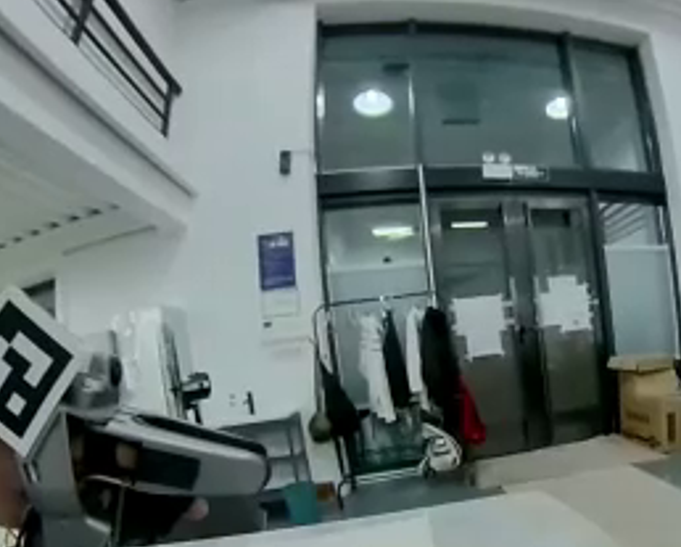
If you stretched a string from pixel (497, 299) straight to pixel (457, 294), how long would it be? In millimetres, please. About 353 mm.
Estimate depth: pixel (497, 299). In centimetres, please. About 331.1 cm.
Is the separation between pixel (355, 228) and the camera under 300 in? Yep.
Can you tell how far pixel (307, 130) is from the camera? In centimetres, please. About 361.5 cm.
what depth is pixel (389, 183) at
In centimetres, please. About 355.6 cm.
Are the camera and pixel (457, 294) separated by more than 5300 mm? Nope.
